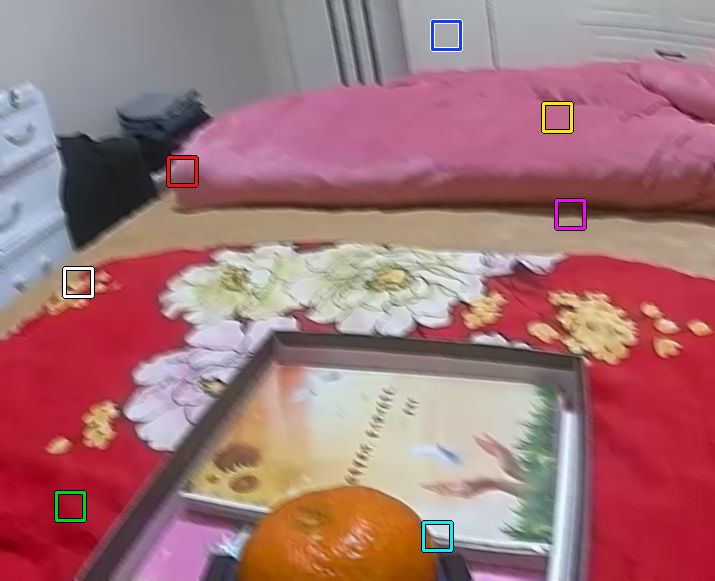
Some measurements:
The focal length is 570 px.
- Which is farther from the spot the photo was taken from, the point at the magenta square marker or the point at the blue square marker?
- The point at the blue square marker
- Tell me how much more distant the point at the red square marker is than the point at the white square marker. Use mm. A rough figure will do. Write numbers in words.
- One hundred ninety-eight millimetres
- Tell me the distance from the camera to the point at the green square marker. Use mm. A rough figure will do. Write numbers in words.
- Three hundred four millimetres
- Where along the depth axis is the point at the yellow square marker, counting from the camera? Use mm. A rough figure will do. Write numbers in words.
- Seven hundred ten millimetres
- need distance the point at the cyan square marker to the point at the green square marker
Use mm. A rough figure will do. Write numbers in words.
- Two hundred thirty millimetres
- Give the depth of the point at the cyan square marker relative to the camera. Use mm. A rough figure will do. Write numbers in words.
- Two hundred forty-seven millimetres
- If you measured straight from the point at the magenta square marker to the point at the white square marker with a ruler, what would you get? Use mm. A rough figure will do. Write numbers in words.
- Six hundred twelve millimetres
